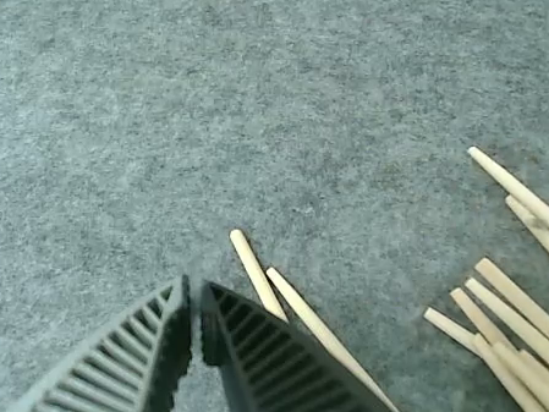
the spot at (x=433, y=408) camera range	19 cm.
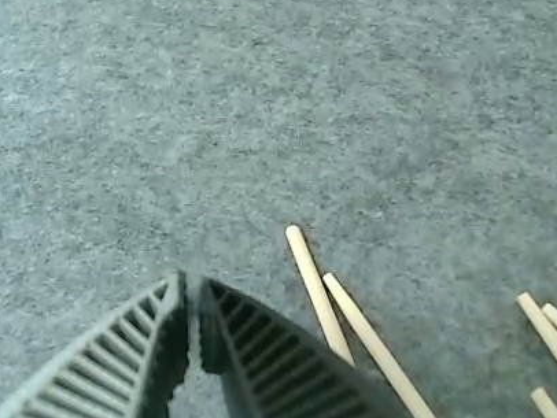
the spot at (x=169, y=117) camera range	26 cm.
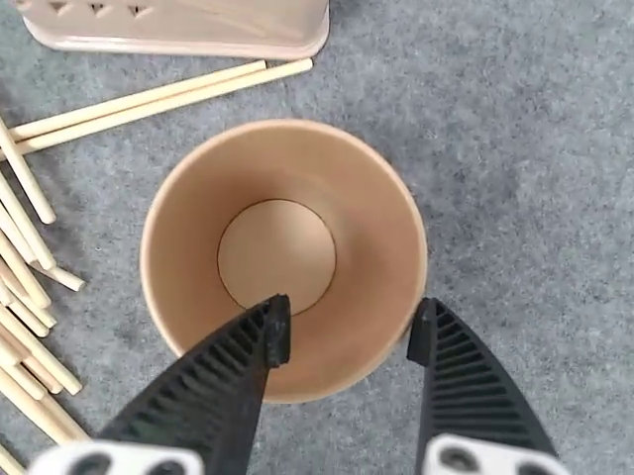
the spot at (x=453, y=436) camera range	8 cm.
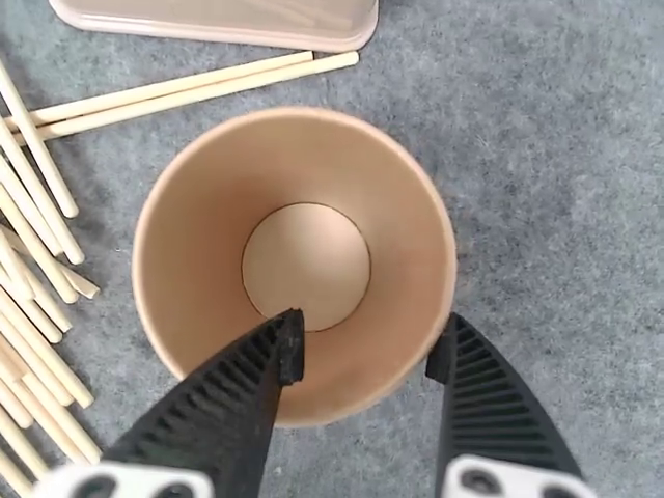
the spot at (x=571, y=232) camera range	23 cm.
